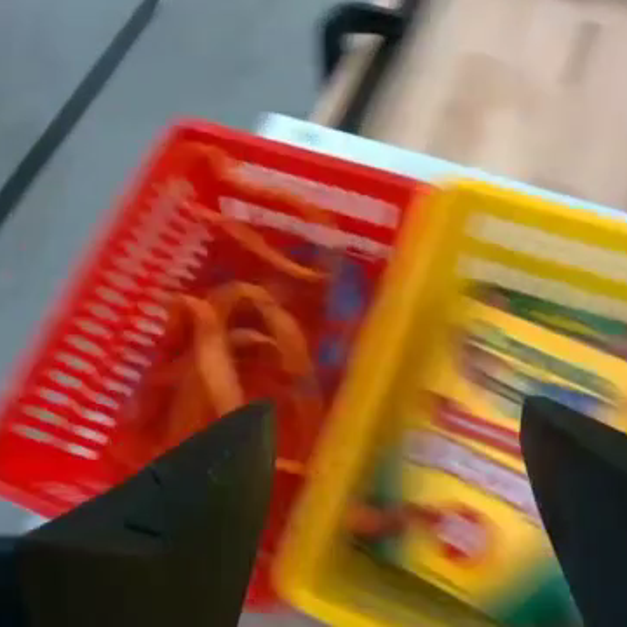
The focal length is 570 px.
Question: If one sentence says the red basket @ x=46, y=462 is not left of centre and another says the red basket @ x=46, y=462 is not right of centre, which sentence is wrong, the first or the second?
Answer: The first

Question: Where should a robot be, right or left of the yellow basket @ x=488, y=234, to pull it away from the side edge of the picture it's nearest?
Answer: Left

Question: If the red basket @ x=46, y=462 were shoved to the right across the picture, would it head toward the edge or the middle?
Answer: The middle

